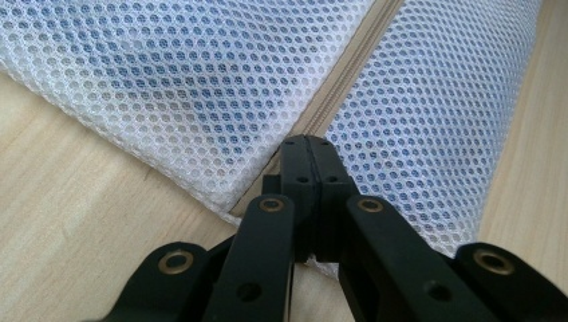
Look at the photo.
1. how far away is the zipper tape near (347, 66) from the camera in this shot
12.1 centimeters
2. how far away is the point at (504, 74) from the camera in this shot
14.7 centimeters
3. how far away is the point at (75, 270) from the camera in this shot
9.0 centimeters
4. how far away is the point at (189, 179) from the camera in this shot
9.5 centimeters
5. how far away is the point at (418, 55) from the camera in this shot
13.1 centimeters
